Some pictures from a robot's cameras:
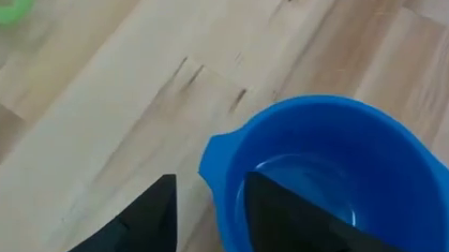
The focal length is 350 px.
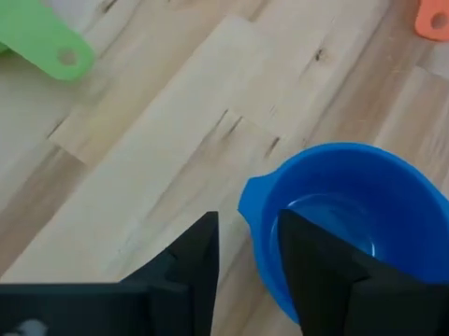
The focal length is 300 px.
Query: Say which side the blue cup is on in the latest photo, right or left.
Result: right
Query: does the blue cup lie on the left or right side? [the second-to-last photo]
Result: right
